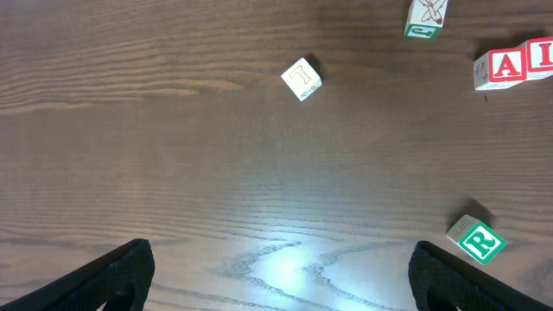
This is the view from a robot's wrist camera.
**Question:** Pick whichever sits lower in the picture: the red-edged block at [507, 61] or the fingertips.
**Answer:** the fingertips

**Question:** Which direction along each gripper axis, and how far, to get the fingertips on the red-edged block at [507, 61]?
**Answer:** 20.4 centimeters right, 3.9 centimeters up, 18.8 centimeters forward

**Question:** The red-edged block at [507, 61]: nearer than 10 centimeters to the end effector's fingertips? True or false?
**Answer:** false

